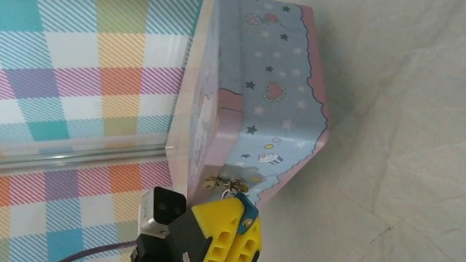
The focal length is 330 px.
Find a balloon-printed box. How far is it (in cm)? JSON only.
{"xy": [258, 126], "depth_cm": 20.2}
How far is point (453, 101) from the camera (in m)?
0.174
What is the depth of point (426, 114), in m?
0.189
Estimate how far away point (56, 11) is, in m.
0.525
